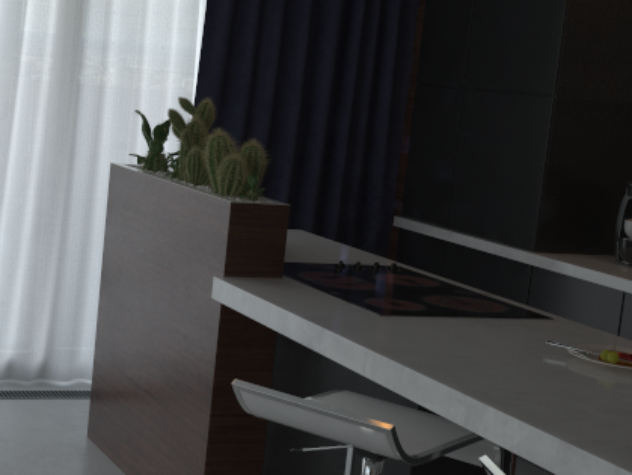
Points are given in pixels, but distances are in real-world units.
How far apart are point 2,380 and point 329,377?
2.22 meters

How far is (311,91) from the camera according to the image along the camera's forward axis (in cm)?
557

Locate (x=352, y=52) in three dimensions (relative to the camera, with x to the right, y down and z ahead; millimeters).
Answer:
(144, -765, 5563)

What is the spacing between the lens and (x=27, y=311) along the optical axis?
17.0ft

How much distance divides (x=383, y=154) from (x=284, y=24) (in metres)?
0.71

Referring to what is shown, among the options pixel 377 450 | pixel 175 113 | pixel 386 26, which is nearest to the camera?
pixel 377 450

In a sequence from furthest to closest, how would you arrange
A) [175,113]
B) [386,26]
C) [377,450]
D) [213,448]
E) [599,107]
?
[386,26], [599,107], [175,113], [213,448], [377,450]

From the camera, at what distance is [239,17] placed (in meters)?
5.37

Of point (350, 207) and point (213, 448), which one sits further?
point (350, 207)

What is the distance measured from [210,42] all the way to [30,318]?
131cm

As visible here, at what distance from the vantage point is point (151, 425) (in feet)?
13.2

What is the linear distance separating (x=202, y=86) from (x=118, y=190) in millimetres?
1036

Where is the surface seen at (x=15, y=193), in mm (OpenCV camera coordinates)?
(-1164, -171, 5089)

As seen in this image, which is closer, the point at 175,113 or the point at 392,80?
the point at 175,113

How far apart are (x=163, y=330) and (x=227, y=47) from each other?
1.69 meters

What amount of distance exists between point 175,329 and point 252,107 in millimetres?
1749

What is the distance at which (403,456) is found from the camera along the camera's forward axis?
2.48 meters

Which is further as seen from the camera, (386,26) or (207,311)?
(386,26)

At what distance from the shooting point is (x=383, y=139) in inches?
224

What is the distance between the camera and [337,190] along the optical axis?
5.61m

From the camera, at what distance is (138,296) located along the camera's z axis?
4.19 m

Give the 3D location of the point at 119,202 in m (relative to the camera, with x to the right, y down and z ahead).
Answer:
(-0.65, -0.12, 4.38)

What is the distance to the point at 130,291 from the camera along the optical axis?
4252mm
